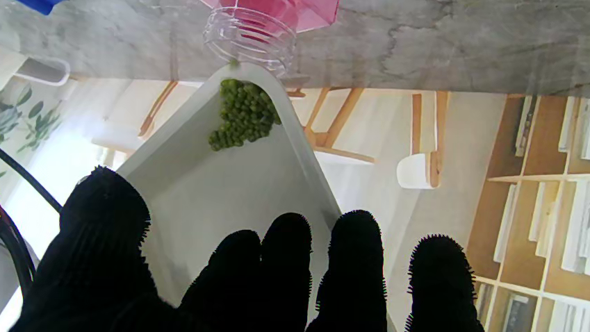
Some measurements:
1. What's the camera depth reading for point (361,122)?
Around 549 mm.
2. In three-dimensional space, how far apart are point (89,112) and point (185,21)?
Around 515 mm.
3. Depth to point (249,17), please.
Around 175 mm.
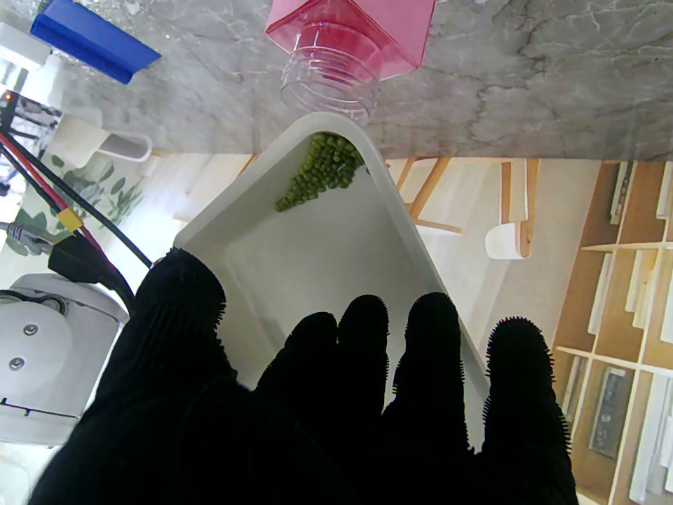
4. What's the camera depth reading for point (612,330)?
Around 352 mm.
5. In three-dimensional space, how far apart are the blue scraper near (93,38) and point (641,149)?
Around 623 mm.
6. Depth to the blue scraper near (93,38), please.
Around 454 mm.
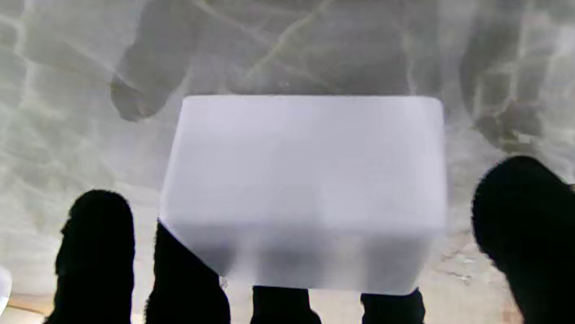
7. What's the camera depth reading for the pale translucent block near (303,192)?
Around 81 mm.
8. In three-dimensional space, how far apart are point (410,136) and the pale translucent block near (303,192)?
Around 22 mm.
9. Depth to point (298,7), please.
Around 74 mm.
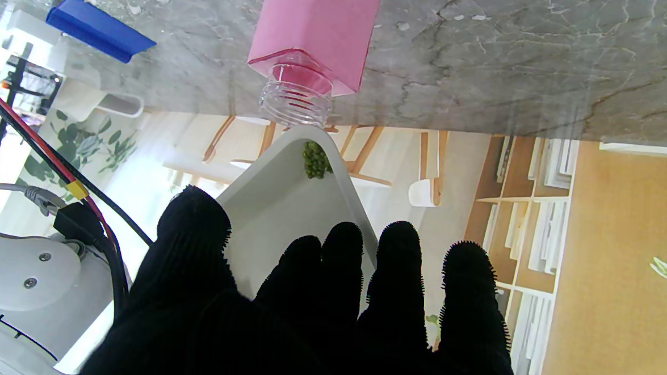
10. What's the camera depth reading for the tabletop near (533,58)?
Around 295 mm.
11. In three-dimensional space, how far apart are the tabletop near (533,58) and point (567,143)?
Around 210 mm.
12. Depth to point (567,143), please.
Around 441 mm.
